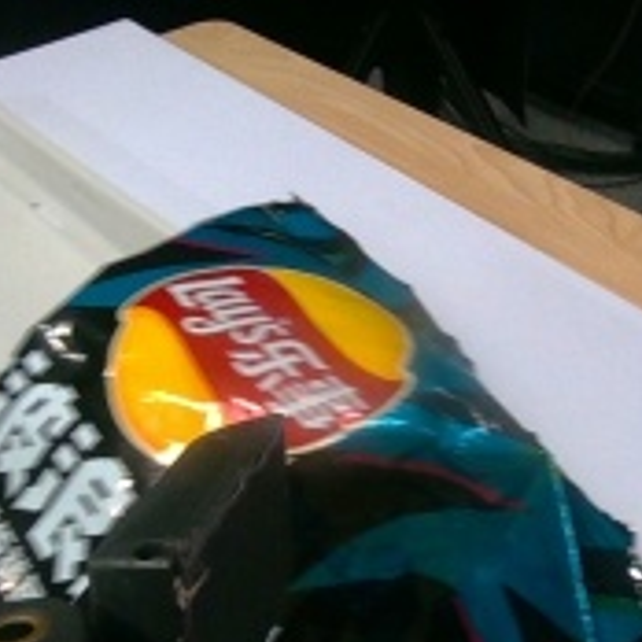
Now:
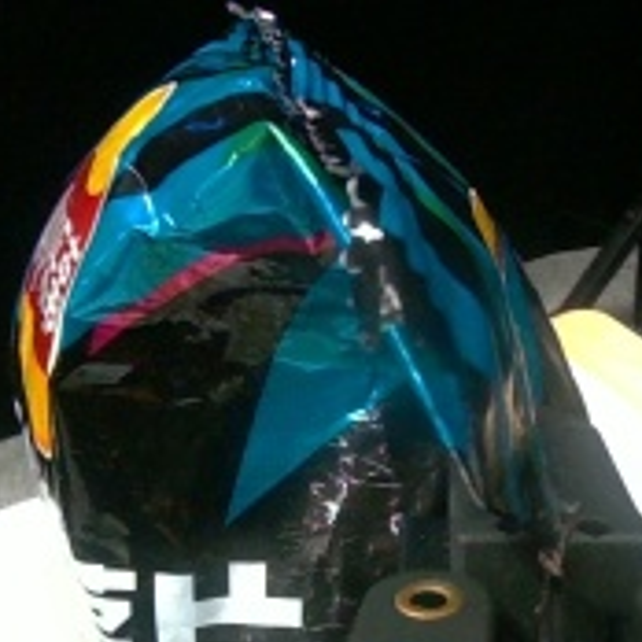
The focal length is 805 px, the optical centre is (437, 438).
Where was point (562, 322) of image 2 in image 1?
[185, 33]
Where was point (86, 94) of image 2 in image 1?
out of view
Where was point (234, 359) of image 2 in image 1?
moved
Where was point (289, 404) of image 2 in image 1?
moved
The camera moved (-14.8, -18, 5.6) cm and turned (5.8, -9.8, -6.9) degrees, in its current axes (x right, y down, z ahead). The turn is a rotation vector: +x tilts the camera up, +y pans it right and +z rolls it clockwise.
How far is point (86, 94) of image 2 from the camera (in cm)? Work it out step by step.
Same point in image 1: out of view, so can't triangulate
Depth ≈ 89.4 cm
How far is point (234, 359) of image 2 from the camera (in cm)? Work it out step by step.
Same point in image 1: it moved, so can't triangulate
Depth ≈ 9.5 cm
